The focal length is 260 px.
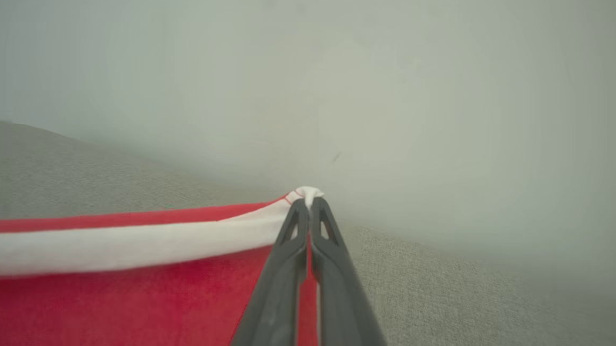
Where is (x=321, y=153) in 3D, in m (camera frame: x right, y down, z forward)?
(0.020, -0.028, 0.383)

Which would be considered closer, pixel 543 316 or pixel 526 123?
pixel 543 316

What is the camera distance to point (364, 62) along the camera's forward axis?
0.32 meters

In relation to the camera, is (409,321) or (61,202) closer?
(409,321)

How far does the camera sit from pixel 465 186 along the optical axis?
1.063 feet

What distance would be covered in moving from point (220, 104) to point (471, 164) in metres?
0.36

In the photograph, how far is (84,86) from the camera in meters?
0.51

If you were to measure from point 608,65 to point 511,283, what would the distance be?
0.23 m

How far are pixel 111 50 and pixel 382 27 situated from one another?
17.09 inches

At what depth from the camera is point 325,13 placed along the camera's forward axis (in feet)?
1.02

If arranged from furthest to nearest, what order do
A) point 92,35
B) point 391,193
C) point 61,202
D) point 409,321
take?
1. point 92,35
2. point 391,193
3. point 61,202
4. point 409,321

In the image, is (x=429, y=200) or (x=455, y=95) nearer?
(x=455, y=95)

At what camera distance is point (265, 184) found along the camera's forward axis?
1.443 feet

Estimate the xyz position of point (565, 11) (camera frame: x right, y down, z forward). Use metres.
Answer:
(0.237, -0.150, 0.231)

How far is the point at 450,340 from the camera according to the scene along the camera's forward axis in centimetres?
13.6

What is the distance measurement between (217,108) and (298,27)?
17.3cm

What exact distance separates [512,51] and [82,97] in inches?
27.27

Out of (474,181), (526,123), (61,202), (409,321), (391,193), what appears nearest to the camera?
(409,321)

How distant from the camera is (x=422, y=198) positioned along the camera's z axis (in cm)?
35.1

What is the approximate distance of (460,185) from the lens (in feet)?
1.07

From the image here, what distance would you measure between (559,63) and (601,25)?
0.04m

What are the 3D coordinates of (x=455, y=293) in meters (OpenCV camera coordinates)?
(0.102, 0.083, 0.166)

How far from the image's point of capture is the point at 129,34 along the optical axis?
425mm
